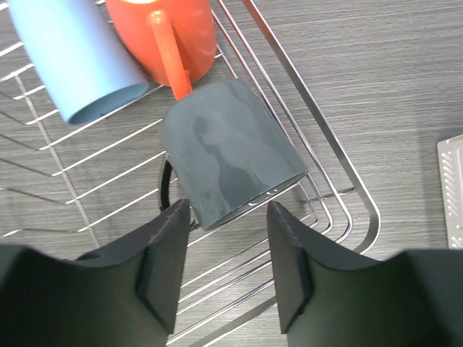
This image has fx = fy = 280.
In the image, going from the dish rack located at (227,287) to the light blue cup, is the direction up or down?
Answer: up
In the picture, would the orange mug located at (168,34) be moved right or left to get to the light blue cup?
Answer: left
The dish rack located at (227,287) is where the dark grey mug located at (232,157) needs to go. Does it have to move closer to the camera or farther from the camera?
Answer: farther
